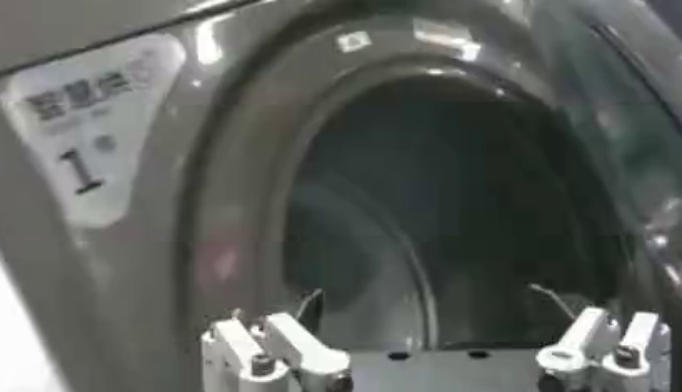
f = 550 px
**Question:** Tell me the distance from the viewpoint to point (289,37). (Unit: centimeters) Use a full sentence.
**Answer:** Along the camera's viewing axis, point (289,37) is 49.9 centimeters out.

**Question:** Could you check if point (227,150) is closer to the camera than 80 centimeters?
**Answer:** Yes

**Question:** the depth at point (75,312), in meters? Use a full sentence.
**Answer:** Point (75,312) appears at a camera distance of 0.401 meters.

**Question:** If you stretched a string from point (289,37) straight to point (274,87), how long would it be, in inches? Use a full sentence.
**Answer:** The estimated distance from point (274,87) to point (289,37) is 2.0 inches.

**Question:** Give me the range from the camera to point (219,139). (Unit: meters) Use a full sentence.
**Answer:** Relative to the camera, point (219,139) sits at a depth of 0.454 meters.

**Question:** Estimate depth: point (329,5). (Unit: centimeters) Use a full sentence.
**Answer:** Looking through the camera, point (329,5) is about 52.3 centimeters away.

